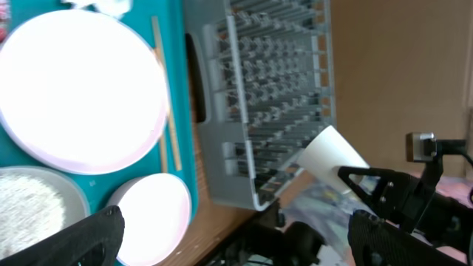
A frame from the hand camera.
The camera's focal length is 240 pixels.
Is the fingertip distance to the teal tray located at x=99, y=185 shorter than 0.5m?
=> Yes.
